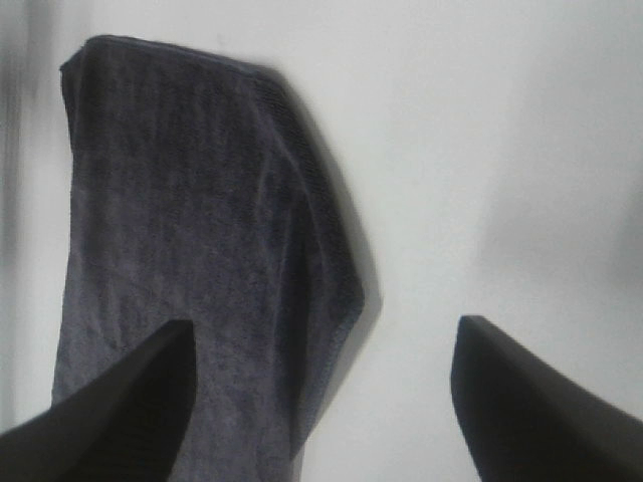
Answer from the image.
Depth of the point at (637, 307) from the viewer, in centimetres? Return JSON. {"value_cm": 15.9}
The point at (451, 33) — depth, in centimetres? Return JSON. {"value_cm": 18.4}
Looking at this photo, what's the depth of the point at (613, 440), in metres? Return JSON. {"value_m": 0.070}
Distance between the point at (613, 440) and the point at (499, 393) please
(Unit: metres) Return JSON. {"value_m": 0.026}
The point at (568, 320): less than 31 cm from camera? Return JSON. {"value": true}
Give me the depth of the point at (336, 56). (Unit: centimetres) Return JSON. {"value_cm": 21.6}
